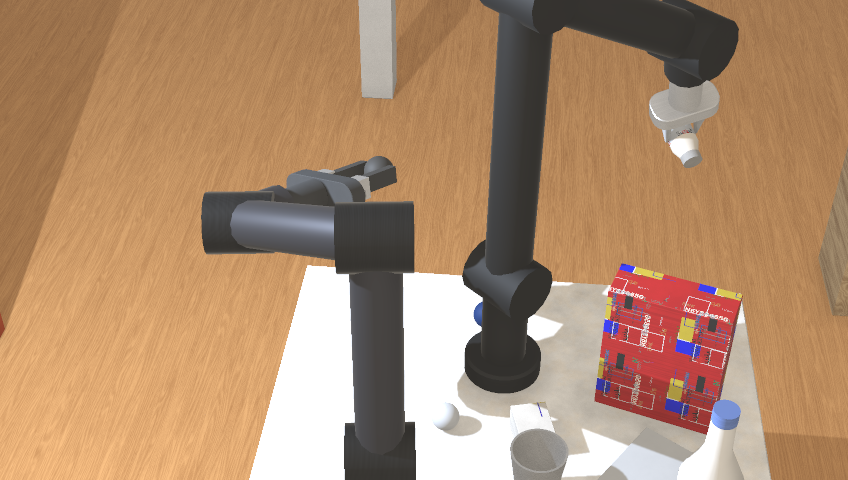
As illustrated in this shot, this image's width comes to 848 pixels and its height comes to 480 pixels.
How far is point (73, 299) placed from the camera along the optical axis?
9.744ft

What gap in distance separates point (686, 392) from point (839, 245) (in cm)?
138.2

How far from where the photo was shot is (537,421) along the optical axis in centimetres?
168.3

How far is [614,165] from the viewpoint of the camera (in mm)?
3421

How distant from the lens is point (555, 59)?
388.0 centimetres

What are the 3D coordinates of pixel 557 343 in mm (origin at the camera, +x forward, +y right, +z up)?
(1863, 205, -159)

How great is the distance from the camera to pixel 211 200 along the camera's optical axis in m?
1.520

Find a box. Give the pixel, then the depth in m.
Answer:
(665,347), 1.652 m

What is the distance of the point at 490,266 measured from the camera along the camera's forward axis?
65.81 inches

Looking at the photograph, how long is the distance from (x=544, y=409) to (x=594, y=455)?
3.67 inches

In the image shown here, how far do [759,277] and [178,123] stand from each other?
171.4 cm

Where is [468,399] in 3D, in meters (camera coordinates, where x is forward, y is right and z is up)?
(1.770, 0.065, -0.233)

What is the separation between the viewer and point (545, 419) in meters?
1.686

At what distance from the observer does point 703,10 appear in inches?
63.52

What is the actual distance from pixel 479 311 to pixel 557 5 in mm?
598

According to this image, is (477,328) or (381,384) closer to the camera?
(381,384)

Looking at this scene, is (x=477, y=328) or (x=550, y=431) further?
(x=477, y=328)

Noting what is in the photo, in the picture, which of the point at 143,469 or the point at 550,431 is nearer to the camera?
the point at 550,431
